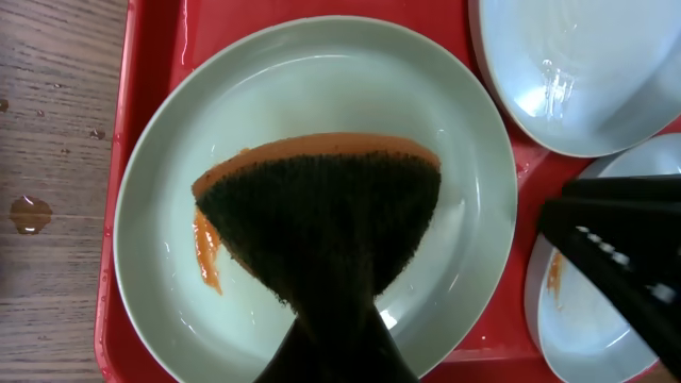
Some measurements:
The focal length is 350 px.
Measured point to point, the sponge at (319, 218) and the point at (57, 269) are 13cm apart.
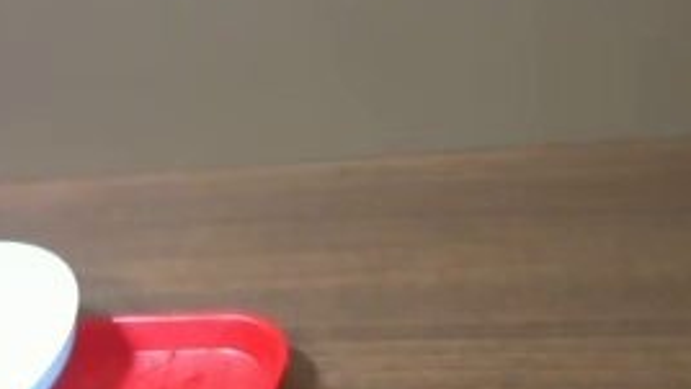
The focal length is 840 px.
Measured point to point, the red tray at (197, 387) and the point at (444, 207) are 21cm apart.
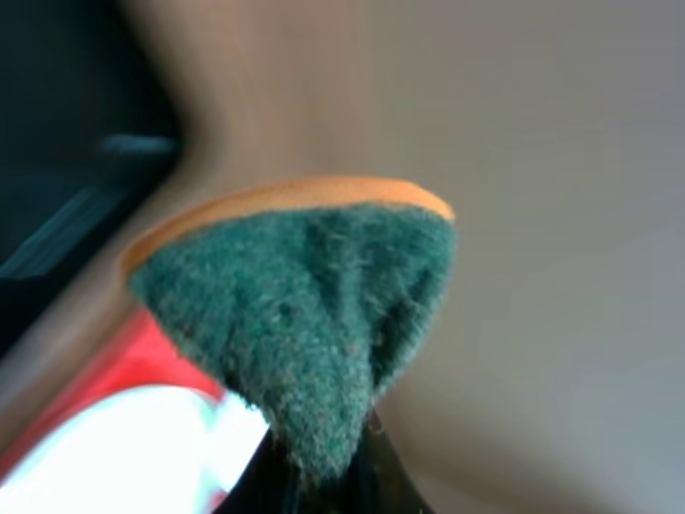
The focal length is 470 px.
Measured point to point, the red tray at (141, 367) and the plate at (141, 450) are 6cm apart.
